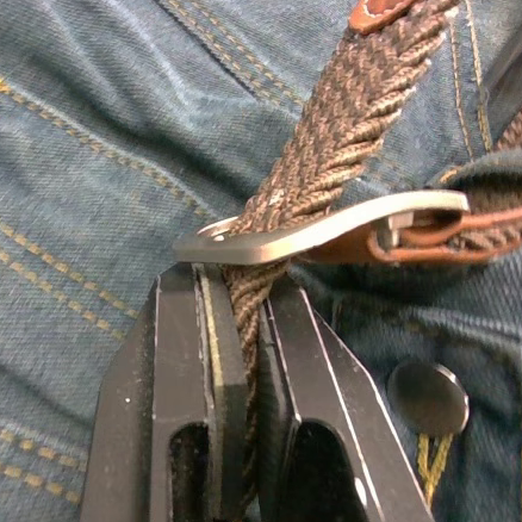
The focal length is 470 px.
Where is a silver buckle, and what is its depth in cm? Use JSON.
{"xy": [396, 211], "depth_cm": 6.6}
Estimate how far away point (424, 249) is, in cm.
7.1
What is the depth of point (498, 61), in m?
0.165
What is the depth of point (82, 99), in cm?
12.5
